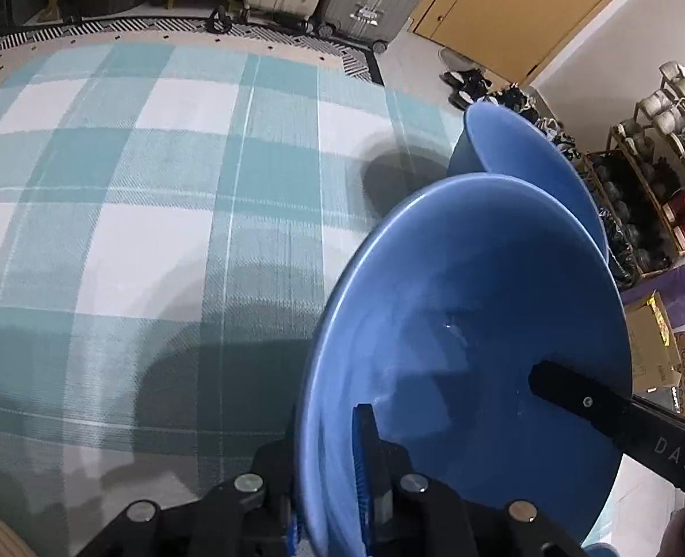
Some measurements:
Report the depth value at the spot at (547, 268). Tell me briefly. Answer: The distance from the camera to the spot at (547, 268) is 14.6 cm.
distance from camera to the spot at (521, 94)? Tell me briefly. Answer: Measured from the camera, the spot at (521, 94) is 157.4 cm away.
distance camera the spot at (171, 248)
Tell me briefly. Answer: The spot at (171, 248) appears at a camera distance of 19.2 cm.
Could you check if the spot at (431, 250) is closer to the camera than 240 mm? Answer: Yep.
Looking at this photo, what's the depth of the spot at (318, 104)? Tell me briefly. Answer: Measured from the camera, the spot at (318, 104) is 29.9 cm away.
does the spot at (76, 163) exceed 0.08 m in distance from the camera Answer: Yep.
